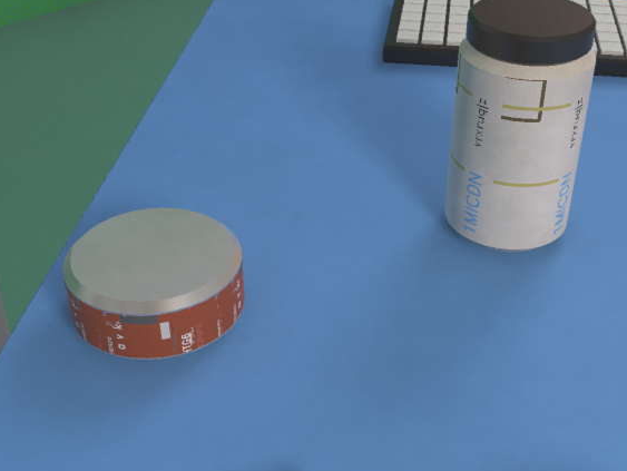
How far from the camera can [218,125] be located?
0.629 metres

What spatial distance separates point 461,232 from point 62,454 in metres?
0.239

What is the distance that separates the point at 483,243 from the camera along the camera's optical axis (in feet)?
1.645

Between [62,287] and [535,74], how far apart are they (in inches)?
10.22

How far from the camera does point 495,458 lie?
0.386 metres

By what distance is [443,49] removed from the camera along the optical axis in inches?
27.48

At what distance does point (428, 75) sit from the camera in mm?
693

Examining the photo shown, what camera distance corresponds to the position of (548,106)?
1.478 ft

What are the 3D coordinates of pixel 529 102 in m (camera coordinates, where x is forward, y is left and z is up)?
(0.449, -0.104, 0.064)

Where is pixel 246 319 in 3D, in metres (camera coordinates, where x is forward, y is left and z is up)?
(0.462, 0.033, -0.041)

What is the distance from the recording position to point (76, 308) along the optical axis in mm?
434

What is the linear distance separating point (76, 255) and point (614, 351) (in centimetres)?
25.9

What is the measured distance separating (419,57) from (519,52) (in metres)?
0.269

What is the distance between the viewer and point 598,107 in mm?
649

